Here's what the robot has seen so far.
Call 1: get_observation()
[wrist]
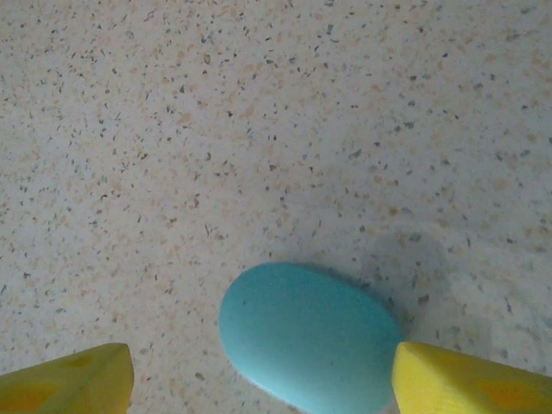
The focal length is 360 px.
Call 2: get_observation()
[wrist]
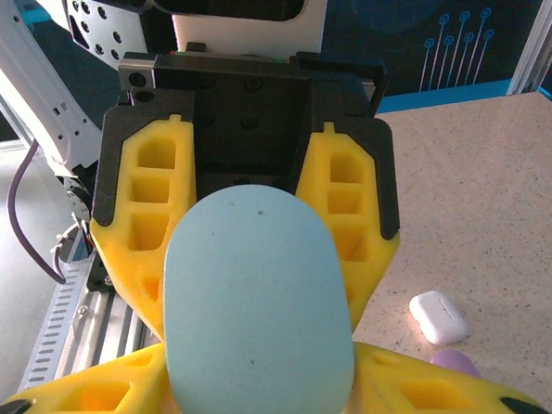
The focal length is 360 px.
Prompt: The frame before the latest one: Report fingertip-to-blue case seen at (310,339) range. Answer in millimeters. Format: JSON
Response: {"estimate_mm": 22}

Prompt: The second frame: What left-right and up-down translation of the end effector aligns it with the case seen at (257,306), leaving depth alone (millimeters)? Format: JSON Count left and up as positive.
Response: {"left_mm": 1, "up_mm": 23}

